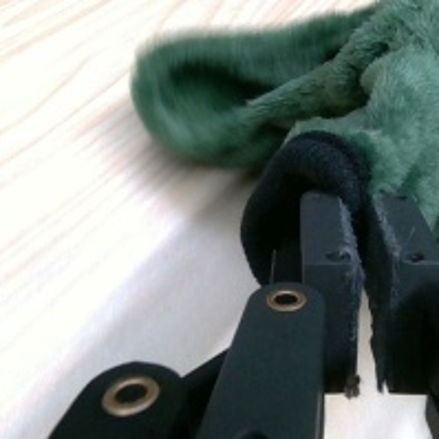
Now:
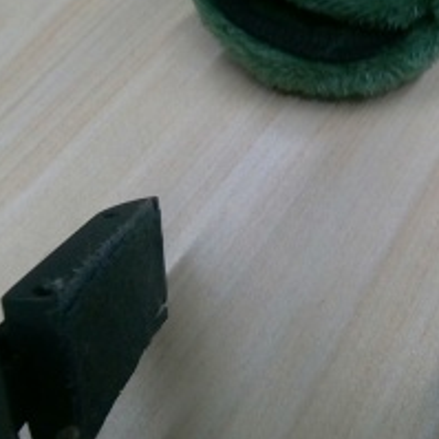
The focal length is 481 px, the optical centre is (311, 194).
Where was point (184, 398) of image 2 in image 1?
out of view
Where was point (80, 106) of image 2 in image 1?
out of view
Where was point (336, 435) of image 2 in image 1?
out of view
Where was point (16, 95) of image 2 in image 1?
out of view
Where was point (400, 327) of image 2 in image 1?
out of view
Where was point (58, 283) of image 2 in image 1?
on the gripper
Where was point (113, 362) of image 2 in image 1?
on the gripper
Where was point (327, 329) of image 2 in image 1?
out of view
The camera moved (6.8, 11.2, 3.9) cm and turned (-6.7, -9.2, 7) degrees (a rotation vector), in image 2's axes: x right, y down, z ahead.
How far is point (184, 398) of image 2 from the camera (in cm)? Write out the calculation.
In image 1: out of view, so can't triangulate
Depth: about 9.4 cm
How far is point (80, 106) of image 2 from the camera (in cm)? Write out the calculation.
In image 1: out of view, so can't triangulate
Depth: about 12.6 cm
